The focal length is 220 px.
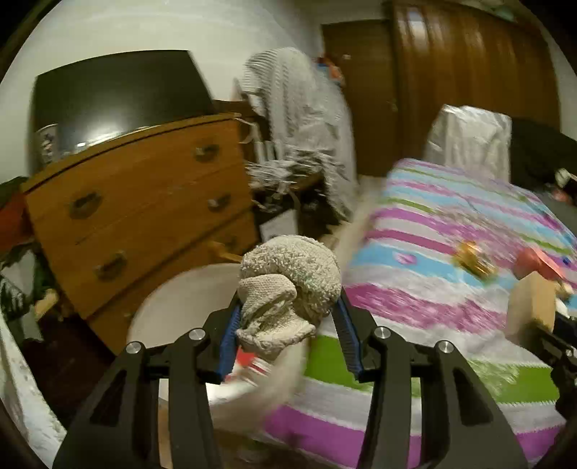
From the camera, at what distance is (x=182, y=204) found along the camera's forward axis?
0.635 meters

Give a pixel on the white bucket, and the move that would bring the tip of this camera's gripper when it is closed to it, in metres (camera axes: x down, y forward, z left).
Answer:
[173,307], offset (0.083, 0.196, 0.201)

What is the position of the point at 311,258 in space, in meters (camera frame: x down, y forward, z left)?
(0.009, 0.097, -0.009)

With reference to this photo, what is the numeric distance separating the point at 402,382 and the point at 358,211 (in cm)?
177.5

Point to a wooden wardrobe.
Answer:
(468,72)

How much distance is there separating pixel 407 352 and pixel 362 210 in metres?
1.813

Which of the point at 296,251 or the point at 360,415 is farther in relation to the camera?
the point at 360,415

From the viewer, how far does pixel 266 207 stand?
1.039 meters

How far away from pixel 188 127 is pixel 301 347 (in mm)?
687

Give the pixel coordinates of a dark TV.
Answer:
[119, 94]

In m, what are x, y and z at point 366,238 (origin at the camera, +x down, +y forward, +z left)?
(0.000, 0.472, -0.168)

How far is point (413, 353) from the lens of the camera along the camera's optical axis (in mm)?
65

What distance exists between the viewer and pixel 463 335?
0.203 meters

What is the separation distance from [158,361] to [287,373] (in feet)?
0.600

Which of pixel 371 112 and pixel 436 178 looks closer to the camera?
pixel 436 178

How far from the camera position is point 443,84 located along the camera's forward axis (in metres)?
1.276

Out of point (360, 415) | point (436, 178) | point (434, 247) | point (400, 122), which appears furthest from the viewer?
point (400, 122)

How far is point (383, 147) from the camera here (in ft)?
7.566

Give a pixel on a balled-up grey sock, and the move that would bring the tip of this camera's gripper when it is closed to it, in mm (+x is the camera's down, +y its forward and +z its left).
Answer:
(288,288), offset (-14, -42, 1)

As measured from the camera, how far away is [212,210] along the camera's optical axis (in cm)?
74.8

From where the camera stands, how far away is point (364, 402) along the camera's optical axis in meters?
0.165
